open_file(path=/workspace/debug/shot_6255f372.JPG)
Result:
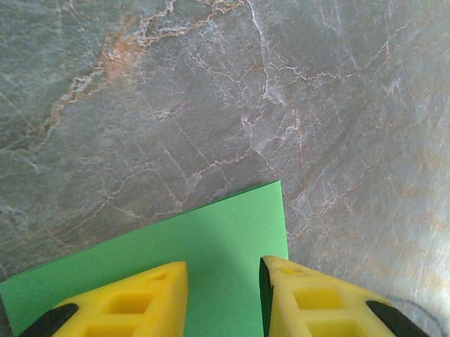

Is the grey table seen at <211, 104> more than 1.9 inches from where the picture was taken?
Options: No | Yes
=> Yes
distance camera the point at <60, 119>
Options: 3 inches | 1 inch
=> 3 inches
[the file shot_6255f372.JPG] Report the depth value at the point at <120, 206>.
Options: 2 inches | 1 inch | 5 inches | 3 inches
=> 3 inches
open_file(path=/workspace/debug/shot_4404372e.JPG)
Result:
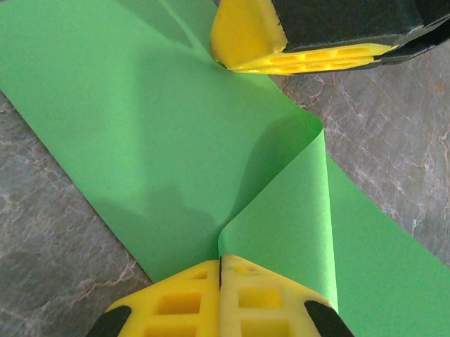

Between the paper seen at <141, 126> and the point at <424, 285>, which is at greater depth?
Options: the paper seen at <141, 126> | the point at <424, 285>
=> the point at <424, 285>
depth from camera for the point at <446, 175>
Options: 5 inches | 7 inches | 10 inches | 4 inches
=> 7 inches
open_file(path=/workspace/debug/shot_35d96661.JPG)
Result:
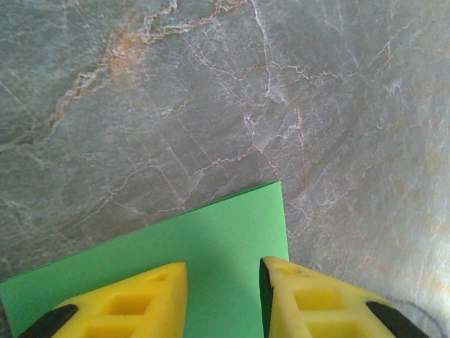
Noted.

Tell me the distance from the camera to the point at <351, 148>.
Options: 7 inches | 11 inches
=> 7 inches
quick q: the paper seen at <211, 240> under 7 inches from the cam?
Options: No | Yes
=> Yes
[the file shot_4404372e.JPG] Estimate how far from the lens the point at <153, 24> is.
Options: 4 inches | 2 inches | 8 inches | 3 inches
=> 4 inches
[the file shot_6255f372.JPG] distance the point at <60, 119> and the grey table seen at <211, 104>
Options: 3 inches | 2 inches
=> 2 inches
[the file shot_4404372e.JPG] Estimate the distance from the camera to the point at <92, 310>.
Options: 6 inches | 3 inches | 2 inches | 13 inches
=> 3 inches
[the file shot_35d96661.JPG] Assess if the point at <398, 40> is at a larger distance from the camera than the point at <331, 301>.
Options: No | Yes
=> Yes
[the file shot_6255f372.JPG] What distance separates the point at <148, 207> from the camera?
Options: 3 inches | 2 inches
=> 3 inches
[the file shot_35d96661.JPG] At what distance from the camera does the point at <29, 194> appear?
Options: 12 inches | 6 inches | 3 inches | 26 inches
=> 3 inches
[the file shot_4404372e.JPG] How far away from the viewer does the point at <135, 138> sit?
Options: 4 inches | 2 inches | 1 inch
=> 4 inches
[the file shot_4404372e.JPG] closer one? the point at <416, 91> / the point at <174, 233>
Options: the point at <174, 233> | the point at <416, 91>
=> the point at <174, 233>
